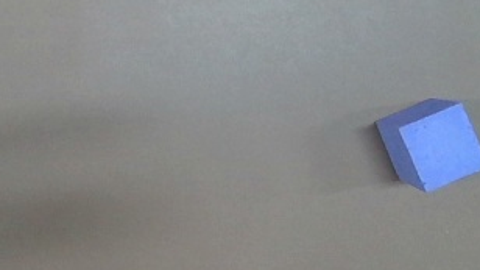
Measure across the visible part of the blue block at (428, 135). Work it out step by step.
Physical span ≈ 7.2 cm
Endpoints: (416, 105), (449, 183)
Apparent span = √((449 − 416)² + (183 − 105)²) = 85 px
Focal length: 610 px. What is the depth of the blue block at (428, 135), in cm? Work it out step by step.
Depth = focal length × physical span / apparent span = 610 × 7.2 / 85 = 51.7 cm
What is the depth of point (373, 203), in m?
0.573
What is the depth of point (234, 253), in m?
0.580
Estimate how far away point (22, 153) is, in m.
0.577
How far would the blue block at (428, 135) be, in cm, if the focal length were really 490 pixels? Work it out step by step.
Depth = focal length × physical span / apparent span = 490 × 7.2 / 85 = 41.5 cm
